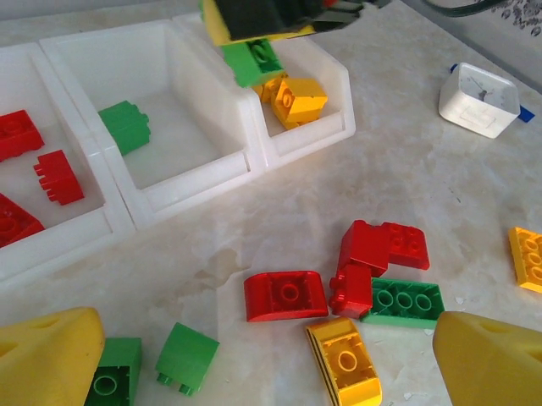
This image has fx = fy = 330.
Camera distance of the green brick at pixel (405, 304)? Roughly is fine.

27 centimeters.

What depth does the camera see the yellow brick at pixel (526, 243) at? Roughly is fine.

32 centimeters.

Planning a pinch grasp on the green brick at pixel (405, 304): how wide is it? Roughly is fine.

4 centimeters.

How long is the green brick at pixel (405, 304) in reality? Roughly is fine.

6 centimeters.

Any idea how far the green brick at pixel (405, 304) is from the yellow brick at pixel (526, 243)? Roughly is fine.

16 centimeters.

